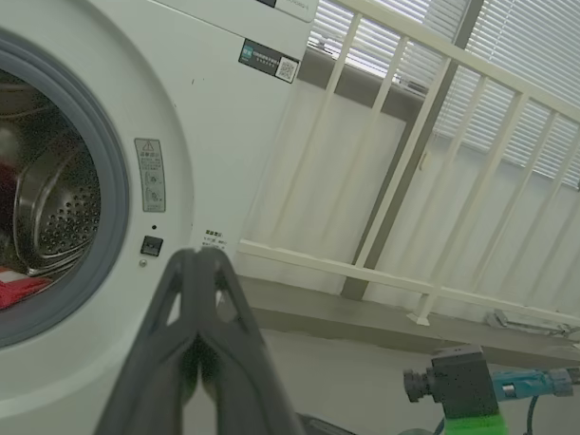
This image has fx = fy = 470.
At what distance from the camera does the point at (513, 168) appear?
1.82m.
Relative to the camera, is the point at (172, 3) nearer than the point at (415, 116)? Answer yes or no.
Yes.
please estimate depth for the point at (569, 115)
1.81m.
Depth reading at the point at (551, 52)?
1.82m.
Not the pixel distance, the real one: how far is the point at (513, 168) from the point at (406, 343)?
0.75m.
